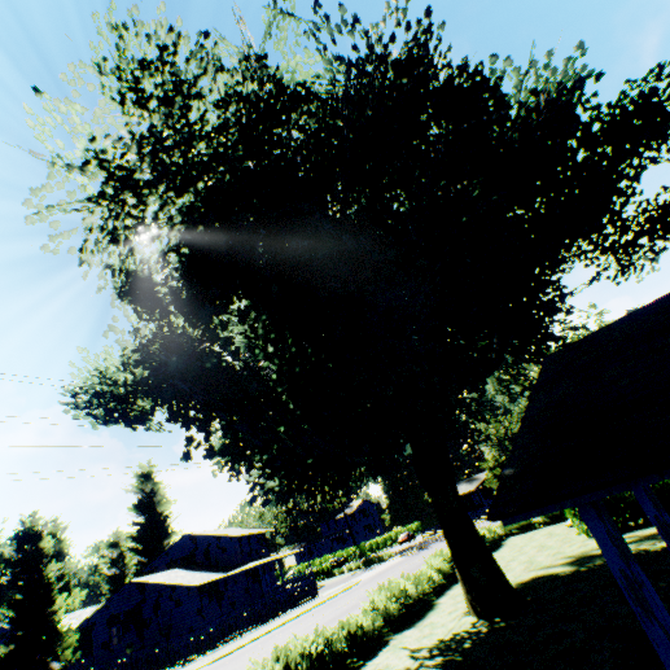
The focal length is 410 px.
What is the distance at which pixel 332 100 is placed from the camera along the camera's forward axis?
1601cm

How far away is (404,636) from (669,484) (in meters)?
14.8

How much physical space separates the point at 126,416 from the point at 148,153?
8.88 metres

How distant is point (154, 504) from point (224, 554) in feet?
85.4

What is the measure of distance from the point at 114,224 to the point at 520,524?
34903 mm

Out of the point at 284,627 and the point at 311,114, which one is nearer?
the point at 311,114

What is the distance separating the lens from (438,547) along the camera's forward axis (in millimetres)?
44187

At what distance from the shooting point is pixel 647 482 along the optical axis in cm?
337

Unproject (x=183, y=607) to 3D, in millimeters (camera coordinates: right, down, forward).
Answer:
(-13435, 23934, 34910)

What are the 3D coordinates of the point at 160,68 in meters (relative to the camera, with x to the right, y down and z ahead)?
(-5.68, -8.56, 13.31)

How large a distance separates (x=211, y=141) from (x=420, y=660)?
18.0 metres

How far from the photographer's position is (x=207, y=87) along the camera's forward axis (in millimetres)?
15002

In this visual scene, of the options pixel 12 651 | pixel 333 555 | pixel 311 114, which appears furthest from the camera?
pixel 333 555

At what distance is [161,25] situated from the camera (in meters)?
13.0

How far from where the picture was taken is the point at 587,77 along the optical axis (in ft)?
51.1

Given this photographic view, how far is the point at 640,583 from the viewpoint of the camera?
12.2 ft

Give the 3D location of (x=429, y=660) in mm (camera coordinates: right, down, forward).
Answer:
(2756, 9659, 12158)

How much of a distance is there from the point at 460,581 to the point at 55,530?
71224 millimetres

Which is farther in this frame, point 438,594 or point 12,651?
point 12,651

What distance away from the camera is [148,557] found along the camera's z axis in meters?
62.3

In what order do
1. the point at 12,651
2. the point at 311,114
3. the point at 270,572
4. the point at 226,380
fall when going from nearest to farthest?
the point at 226,380 < the point at 311,114 < the point at 12,651 < the point at 270,572

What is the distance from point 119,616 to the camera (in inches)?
1412

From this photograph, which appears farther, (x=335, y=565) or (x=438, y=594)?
(x=335, y=565)
